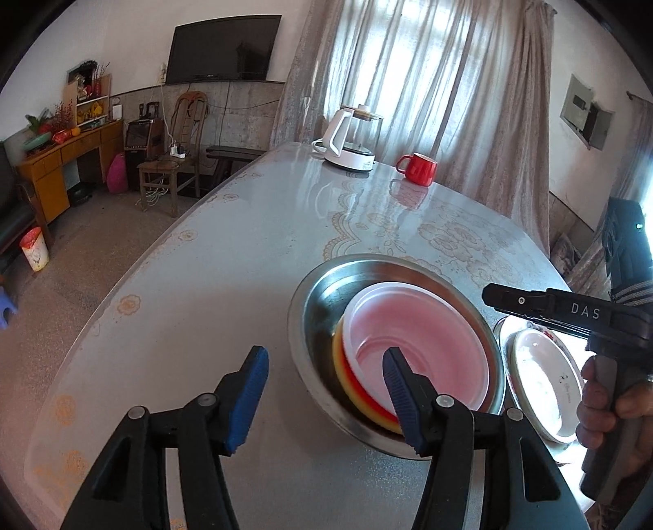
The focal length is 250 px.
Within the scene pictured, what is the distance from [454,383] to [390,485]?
0.09 meters

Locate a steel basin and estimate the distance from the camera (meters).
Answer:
(310, 301), 0.168 meters

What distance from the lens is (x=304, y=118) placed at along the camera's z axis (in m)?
1.54

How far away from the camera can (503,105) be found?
43.64 inches

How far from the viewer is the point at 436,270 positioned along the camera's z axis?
336 mm

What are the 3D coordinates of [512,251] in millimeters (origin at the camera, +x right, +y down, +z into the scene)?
(492, -86, 516)

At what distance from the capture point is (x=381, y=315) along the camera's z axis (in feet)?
0.63

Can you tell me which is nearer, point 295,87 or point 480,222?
point 480,222

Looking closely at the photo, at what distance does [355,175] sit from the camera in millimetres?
576

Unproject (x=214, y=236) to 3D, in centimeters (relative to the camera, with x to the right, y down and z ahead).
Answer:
(-13.3, -5.9, 28.1)

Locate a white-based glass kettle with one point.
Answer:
(351,140)

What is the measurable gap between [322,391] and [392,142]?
1.89 metres

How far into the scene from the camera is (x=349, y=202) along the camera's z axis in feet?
1.44

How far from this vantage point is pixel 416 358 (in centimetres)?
19.7

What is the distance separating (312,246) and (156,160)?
2046 millimetres

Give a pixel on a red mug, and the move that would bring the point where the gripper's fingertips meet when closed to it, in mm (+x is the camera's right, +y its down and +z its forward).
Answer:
(418, 169), offset (278, -374, 516)

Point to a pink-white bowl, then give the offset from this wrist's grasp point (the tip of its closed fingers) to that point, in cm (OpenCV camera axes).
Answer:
[416,346], offset (7.8, 1.8, 6.9)

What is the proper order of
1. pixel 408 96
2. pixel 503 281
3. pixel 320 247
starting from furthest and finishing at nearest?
pixel 408 96 → pixel 503 281 → pixel 320 247

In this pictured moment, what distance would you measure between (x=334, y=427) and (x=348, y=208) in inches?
13.76

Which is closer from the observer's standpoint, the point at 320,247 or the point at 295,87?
the point at 320,247

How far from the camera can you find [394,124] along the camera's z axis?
1482 millimetres
